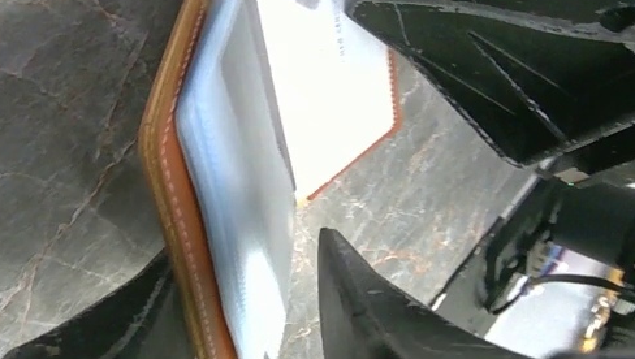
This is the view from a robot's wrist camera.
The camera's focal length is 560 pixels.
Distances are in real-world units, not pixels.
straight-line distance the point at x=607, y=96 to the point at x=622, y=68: 0.9 centimeters.
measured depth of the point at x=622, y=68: 16.4 centimeters.
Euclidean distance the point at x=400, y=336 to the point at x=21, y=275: 10.5 centimeters.
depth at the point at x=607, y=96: 16.8 centimeters.
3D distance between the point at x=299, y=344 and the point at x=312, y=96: 12.2 centimeters.
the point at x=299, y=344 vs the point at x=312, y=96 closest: The point at x=312, y=96.
